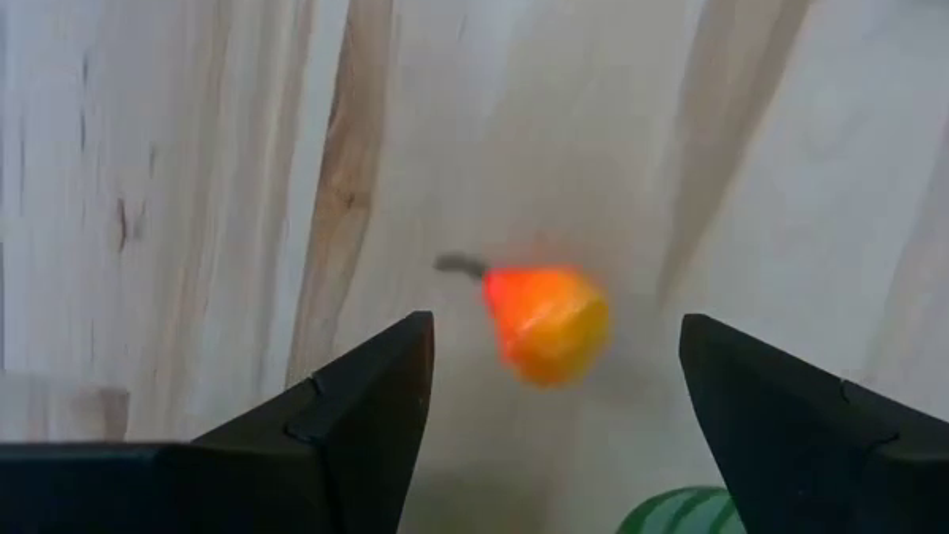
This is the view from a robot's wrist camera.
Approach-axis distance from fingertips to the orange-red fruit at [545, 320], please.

1.8 cm in the pointing direction.

